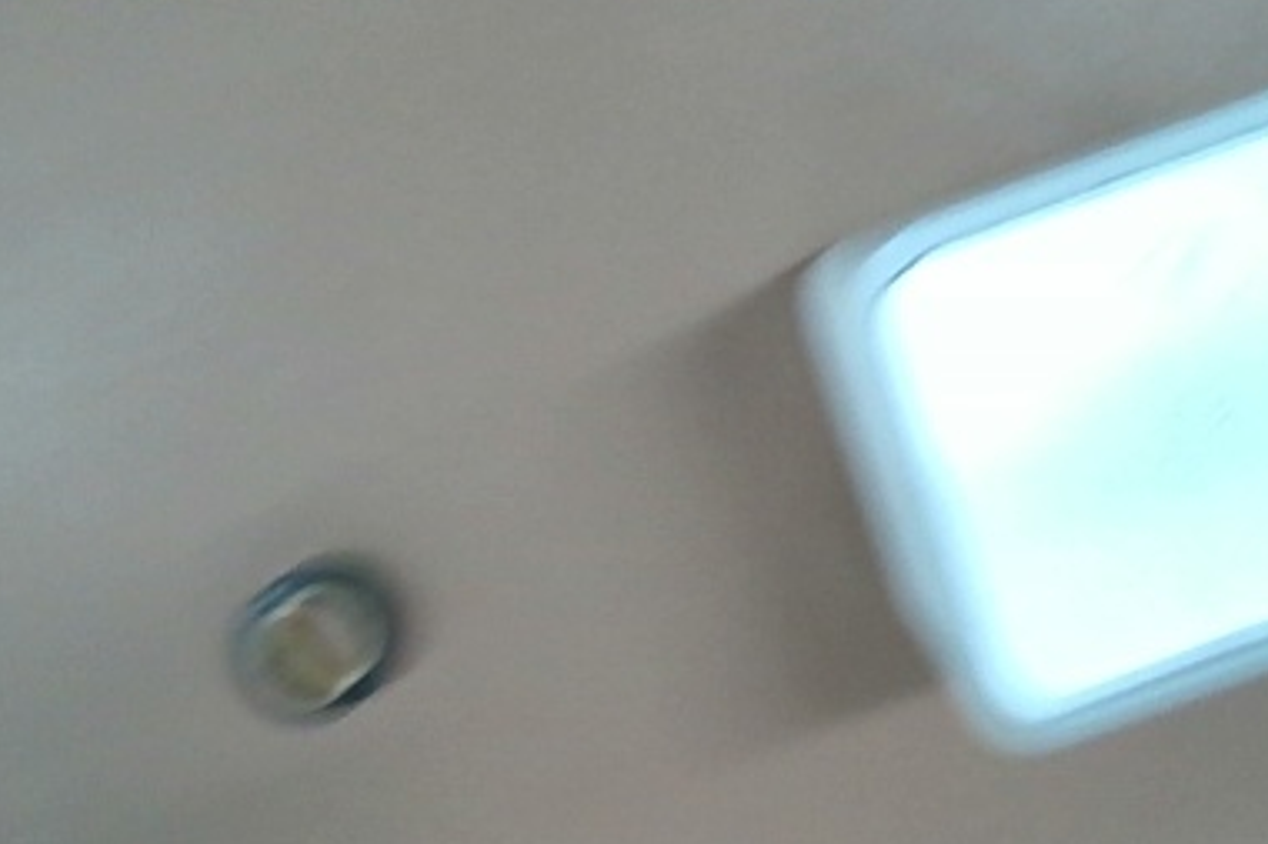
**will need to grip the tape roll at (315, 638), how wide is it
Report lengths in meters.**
Roughly 0.068 meters.

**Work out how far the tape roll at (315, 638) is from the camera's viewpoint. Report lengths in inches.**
It's roughly 18.4 inches from the lens.

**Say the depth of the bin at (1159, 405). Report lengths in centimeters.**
I'd say 34.4 centimeters.

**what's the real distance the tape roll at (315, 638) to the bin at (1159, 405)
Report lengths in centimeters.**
About 29.7 centimeters apart.

